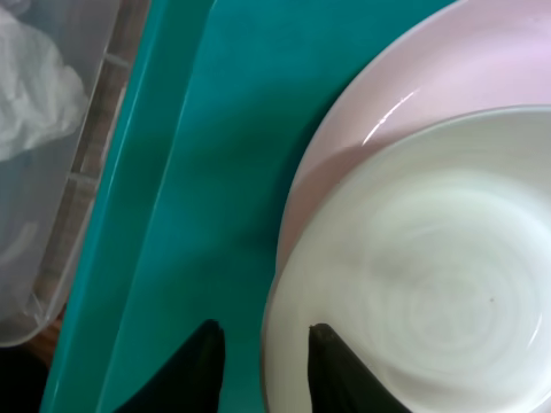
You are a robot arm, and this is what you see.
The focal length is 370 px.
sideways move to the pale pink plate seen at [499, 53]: Right: 2.9 inches.
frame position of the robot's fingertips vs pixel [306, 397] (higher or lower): Higher.
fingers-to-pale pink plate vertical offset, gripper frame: Up: 2.5 inches.
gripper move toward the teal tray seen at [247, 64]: Left: 0.3 inches, up: 2.3 inches, forward: 3.0 inches.
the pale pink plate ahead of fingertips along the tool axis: 2.2 inches.
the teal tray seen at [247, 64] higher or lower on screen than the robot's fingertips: Higher.
